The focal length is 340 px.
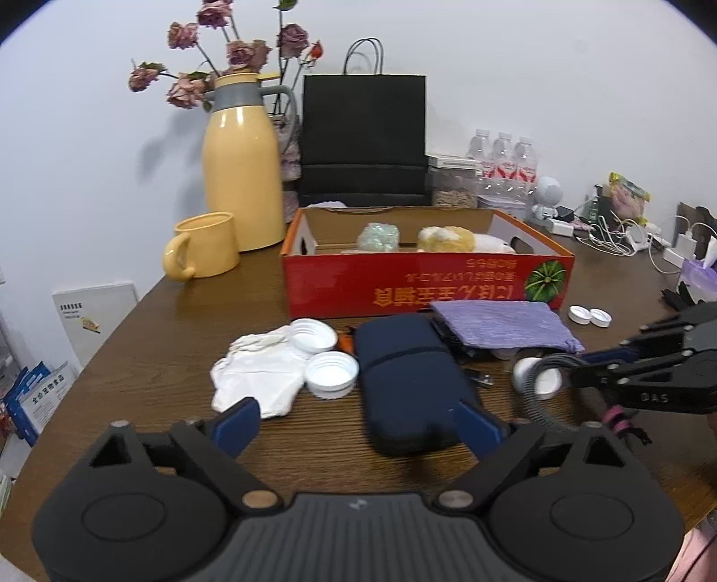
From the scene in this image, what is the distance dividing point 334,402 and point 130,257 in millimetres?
886

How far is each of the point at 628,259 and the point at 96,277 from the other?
147.6 cm

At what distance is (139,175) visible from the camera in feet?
2.23

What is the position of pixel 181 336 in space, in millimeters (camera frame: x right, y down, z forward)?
(-189, 14, 320)

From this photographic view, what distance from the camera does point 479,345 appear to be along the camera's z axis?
25.1 centimetres

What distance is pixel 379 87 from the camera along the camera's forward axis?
547 millimetres

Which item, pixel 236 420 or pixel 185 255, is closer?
pixel 236 420

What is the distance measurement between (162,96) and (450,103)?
28.32 inches

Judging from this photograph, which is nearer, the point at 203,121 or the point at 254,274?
the point at 254,274

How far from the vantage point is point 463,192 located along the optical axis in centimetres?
65.8

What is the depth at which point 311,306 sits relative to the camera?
333 mm

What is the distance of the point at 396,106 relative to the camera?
0.56 meters

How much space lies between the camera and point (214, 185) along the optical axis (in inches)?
18.68

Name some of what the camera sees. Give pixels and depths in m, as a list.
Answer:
- red cardboard box (421, 282): 0.327 m
- yellow jug (242, 170): 0.468 m
- dark blue zip case (403, 376): 0.217 m

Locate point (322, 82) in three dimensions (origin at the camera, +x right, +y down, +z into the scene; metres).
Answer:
(-0.075, -0.486, 0.541)

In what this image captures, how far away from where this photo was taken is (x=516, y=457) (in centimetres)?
7.3

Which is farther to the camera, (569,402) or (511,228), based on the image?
(511,228)

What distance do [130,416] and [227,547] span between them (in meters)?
0.24
